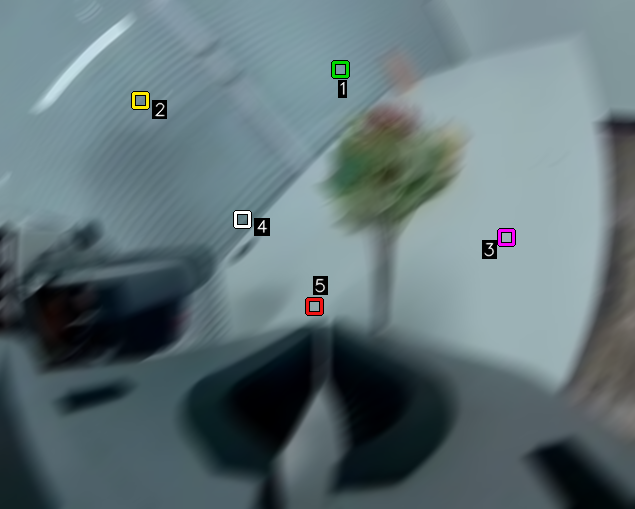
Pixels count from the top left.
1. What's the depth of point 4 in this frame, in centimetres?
Its depth is about 58.4 cm.
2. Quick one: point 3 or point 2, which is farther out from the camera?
The farther one is point 2.
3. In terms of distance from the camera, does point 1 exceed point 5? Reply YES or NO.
YES
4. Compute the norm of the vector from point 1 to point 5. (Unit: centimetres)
roughly 73.3 cm
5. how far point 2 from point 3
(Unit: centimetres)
They're about 73.5 cm apart.
